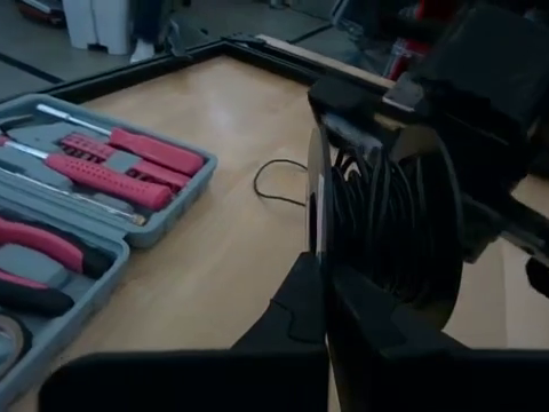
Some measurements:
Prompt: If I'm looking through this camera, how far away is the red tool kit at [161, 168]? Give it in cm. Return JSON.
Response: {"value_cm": 32.7}

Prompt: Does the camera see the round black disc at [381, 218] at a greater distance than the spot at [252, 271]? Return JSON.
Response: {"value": false}

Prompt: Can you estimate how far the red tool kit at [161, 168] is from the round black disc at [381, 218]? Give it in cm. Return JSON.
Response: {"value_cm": 24.8}

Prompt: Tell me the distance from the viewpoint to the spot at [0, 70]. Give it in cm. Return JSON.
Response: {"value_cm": 209.5}

